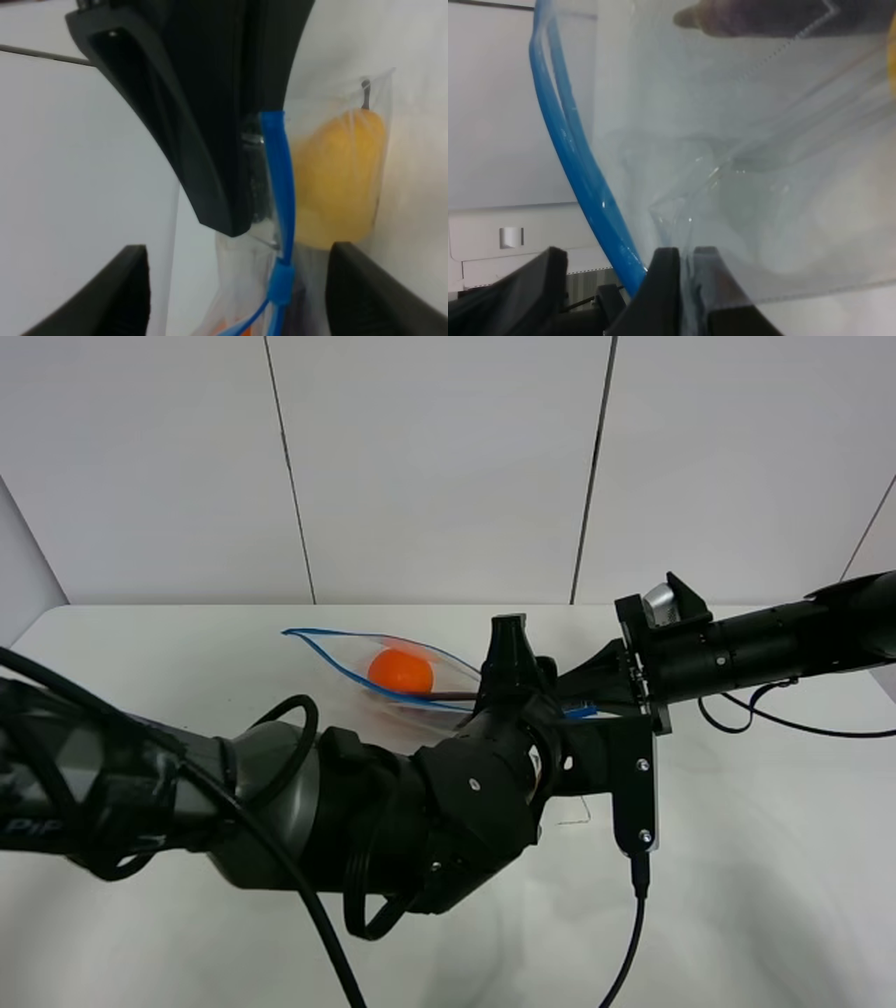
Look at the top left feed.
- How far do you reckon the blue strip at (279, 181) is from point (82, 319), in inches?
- 2.3in
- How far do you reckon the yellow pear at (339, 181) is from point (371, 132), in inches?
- 1.6in
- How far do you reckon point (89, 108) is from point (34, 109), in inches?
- 2.5in
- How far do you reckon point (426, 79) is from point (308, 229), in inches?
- 4.9in
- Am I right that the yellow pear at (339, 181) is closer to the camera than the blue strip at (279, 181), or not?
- no
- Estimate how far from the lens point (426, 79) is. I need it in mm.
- 276mm
